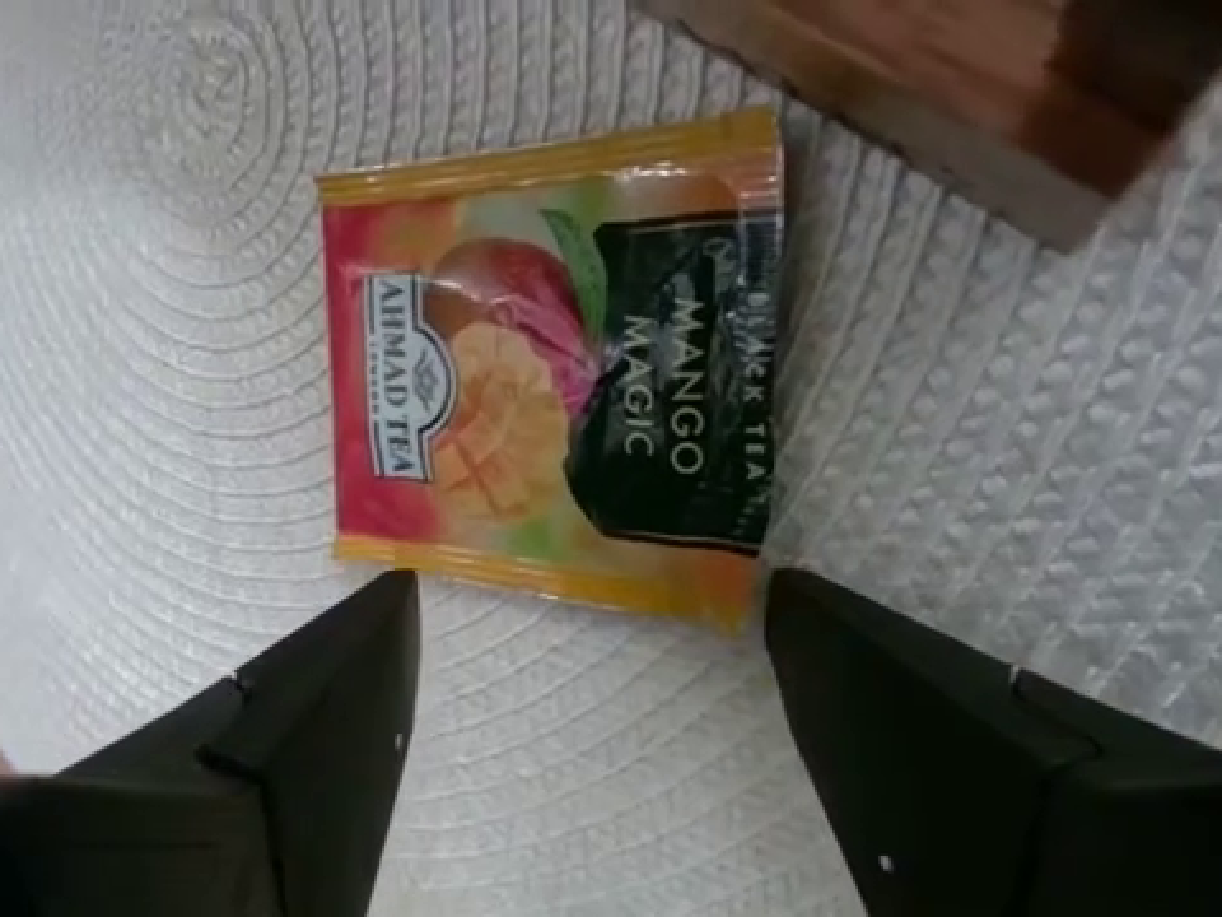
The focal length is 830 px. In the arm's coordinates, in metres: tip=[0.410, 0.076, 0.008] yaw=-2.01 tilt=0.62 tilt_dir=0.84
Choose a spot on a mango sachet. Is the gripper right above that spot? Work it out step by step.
Mango sachet: pixel (556, 365)
Going straight down, the gripper lands at: (632, 591)
Gap right in the image: about -0.012 m
Gap up in the image: about 0.031 m
Image right, in the arm's axes = (cos(yaw), sin(yaw)) = (cos(-2.01), sin(-2.01)) = (-0.425, -0.905)
Image up, in the arm's axes = (-sin(yaw), cos(yaw)) = (0.905, -0.425)
Move = gap right * image right + gap up * image up = -0.012 * (-0.425, -0.905) + 0.031 * (0.905, -0.425) = (0.033, -0.002) m
Goal = tip + move = (0.410, 0.076) + (0.033, -0.002) = (0.443, 0.074) m
Length of the move = sqrt(0.033^2 + (-0.002)^2) = 0.033 m
Lined up (within 0.02 m)? 0.033 >= 0.02, so no
